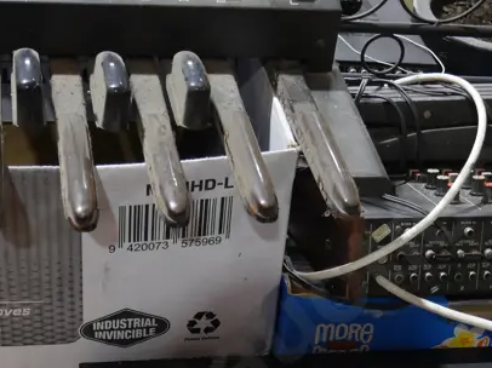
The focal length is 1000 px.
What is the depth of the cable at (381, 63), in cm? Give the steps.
Endpoints: (359, 54), (405, 54)
Real size: about 5.4 cm
Size in the image = 405 - 359 = 46 px
Depth = focal length * real size / size in the image = 1000 * 5.4 / 46 = 117.4 cm
